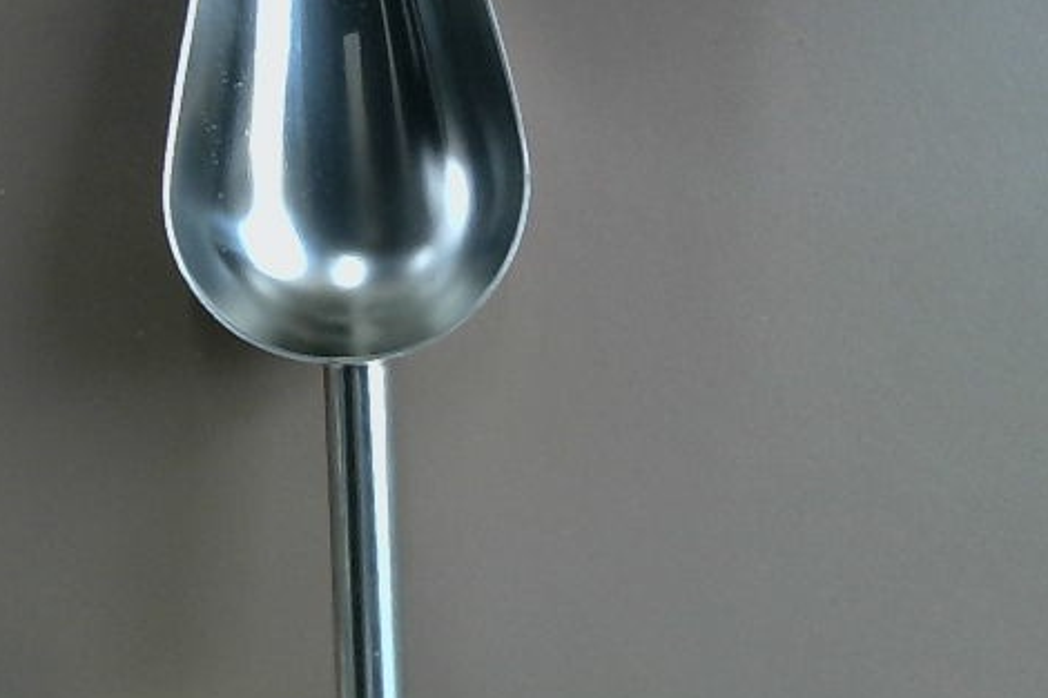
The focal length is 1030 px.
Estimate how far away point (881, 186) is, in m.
0.304
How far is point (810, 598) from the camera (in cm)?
31.0
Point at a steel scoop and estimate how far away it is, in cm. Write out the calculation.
Pixel: (346, 172)
Opposite edges: (179, 271), (478, 309)
Span in the image = sqrt((478 - 179)^2 + (309 - 271)^2) = 301 px
Physical span: about 8.0 cm
Depth = focal length * physical span / span in the image = 1030 * 8.0 / 301 = 27.4 cm
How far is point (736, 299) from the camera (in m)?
0.307
